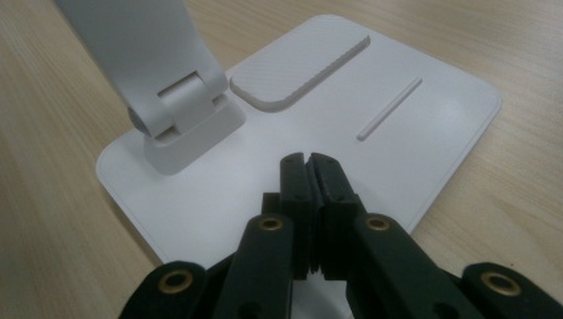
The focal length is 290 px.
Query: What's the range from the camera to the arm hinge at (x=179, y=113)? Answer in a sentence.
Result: I'd estimate 11.1 centimetres.
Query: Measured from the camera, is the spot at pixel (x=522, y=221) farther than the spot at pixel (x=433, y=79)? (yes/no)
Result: No
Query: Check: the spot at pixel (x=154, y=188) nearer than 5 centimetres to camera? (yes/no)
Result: No
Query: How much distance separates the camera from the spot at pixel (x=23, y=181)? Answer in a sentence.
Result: It's 14.5 centimetres away.
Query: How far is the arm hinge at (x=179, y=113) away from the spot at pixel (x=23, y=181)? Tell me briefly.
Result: Around 10.2 centimetres.
